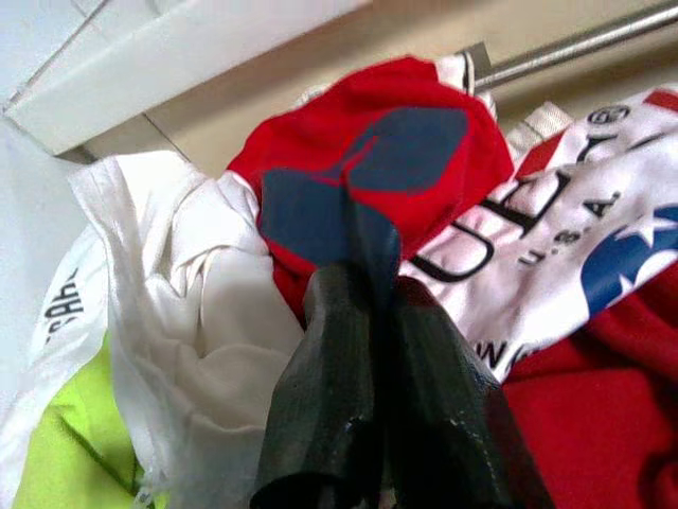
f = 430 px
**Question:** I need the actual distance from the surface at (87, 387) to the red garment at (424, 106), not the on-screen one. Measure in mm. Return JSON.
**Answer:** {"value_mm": 170}

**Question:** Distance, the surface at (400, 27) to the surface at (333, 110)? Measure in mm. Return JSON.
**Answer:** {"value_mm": 57}

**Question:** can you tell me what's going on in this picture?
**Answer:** a dark gripper is reaching into a pile of colourful clothes and fabric, with a pale wall or ledge and a metal rod behind it.

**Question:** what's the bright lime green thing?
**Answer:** a piece of fabric

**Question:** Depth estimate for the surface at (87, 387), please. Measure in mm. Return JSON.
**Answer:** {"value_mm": 147}

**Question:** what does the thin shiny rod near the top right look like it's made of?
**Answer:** it looks like it's made of metal.

